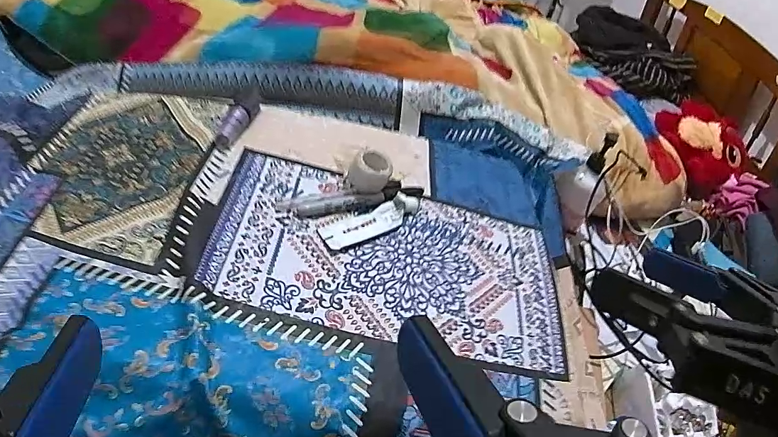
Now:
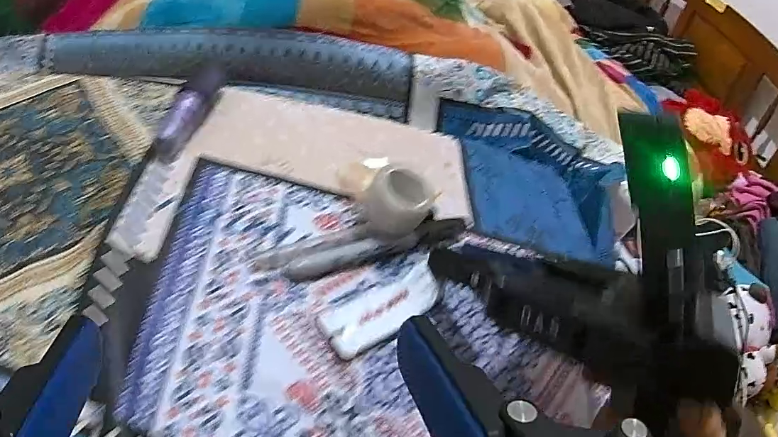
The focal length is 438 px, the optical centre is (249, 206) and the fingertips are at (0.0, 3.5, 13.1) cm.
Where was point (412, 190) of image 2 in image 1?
[378, 163]
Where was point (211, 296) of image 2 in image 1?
[251, 224]
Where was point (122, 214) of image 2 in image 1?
[196, 179]
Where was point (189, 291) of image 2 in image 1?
[237, 221]
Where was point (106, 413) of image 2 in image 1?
[186, 280]
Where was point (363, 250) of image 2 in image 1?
[347, 200]
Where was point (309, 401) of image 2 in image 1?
[307, 282]
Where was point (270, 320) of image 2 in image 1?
[287, 238]
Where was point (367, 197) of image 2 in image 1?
[350, 170]
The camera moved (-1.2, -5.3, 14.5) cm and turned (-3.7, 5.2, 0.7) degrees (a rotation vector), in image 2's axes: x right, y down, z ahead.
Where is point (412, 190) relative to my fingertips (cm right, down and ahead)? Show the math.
Same point in image 1: (378, 163)
Lens distortion: small
Without the rotation = (378, 163) rotated by (3.7, -5.2, -0.7) degrees = (336, 134)
Shift in x = 336 - 412 = -76 px
Pixels from centre = 336 - 249 = 87 px
Depth = (focal length * move right - pixels from centre * move ahead) / shift = (438 * (-1.2) - 87 * 14.5) / (-76) = (-525.6 - 1261.5) / (-76) = -1787.1 / (-76) = 23.5 cm
Right of the camera: about 9.2 cm
Down from the camera: about -0.9 cm
Offset = (right, down, depth) - fingertips = (9.2, -0.9, 23.5) - (0.0, 3.5, 13.1) = (9.2, -4.4, 10.4) cm
Between the fingers? no
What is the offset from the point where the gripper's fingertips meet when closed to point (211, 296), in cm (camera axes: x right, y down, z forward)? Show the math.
Same point in image 1: (251, 224)
Lens distortion: small
Without the rotation = (251, 224) rotated by (3.7, -5.2, -0.7) degrees = (211, 196)
Shift in y = 196 - 296 = -100 px
Pixels from centre = 196 - 206 = -10 px
Depth = (focal length * move down - pixels from centre * move ahead) / shift = (438 * (-5.3) - (-10) * 14.5) / (-100) = (-2321.4 - (-145)) / (-100) = -2176.4 / (-100) = 21.8 cm
Right of the camera = (x - centre x) * depth / focal length = (211 - 249) * 21.8 / 438 = -1.9 cm
Down from the camera = (y - centre y) * depth / focal length = (296 - 206) * 21.8 / 438 = 4.5 cm
Offset = (right, down, depth) - fingertips = (-1.9, 4.5, 21.8) - (0.0, 3.5, 13.1) = (-1.9, 1.0, 8.7) cm
Between the fingers? no
